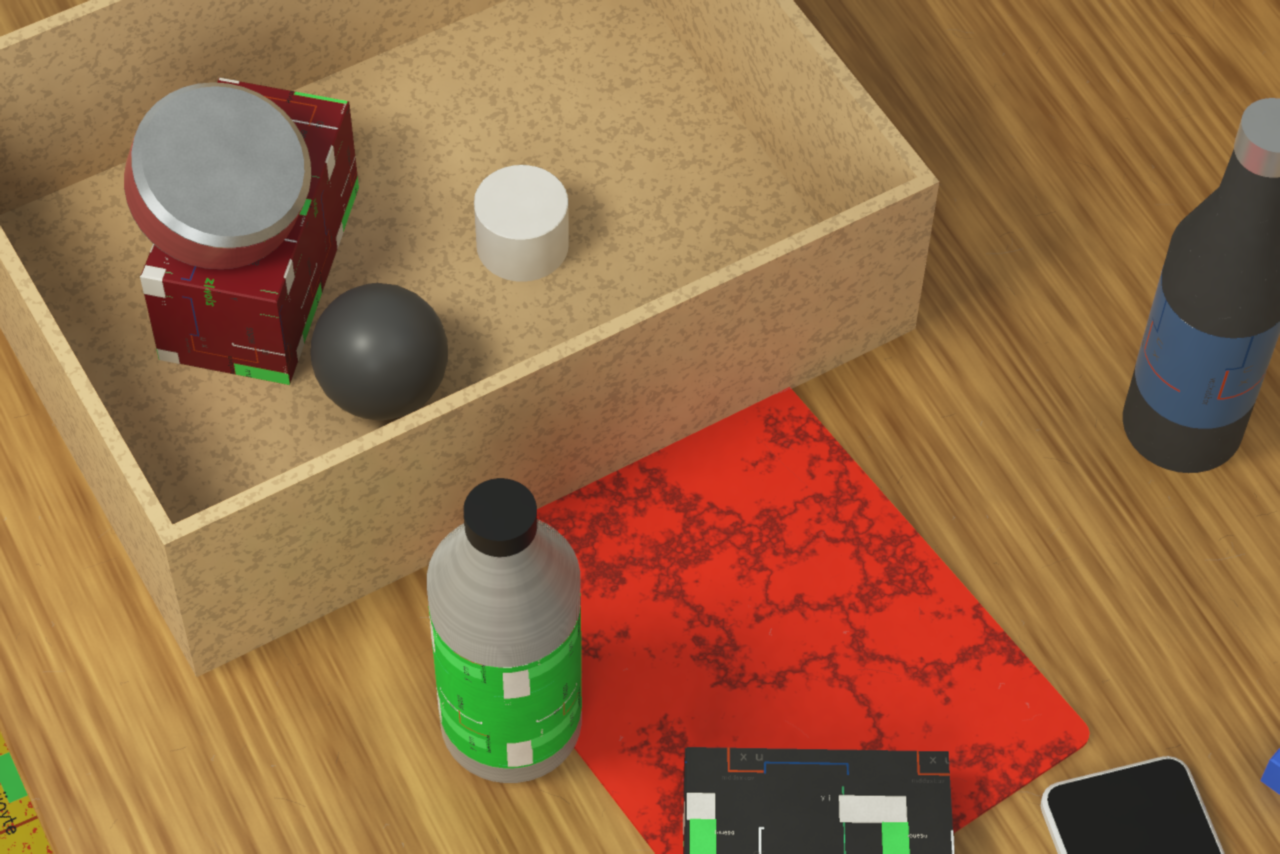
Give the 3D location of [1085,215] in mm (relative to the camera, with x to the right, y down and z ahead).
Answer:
(232, -110, 1478)

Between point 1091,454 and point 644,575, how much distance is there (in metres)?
0.23

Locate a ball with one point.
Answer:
(379,351)

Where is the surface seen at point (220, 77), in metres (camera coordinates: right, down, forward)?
(-0.218, -0.181, 1.473)

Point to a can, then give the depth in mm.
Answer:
(216, 175), 1333 mm

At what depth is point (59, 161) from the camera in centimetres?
145.7

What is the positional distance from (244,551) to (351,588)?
87 millimetres

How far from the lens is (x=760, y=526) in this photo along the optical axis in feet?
4.49

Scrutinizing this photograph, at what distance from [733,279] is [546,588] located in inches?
7.92

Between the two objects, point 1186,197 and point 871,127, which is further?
point 1186,197

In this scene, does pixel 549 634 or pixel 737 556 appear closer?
pixel 549 634

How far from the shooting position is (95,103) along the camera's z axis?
1438 millimetres

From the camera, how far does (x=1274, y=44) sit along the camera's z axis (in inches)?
60.77

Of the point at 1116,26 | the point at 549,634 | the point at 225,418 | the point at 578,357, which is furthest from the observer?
the point at 1116,26

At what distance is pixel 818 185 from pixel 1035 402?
157 mm

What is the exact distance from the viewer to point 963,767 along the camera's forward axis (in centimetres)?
129.9

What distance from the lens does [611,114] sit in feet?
4.94

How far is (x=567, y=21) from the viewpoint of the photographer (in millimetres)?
1542

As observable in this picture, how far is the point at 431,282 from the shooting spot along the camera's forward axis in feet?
4.74
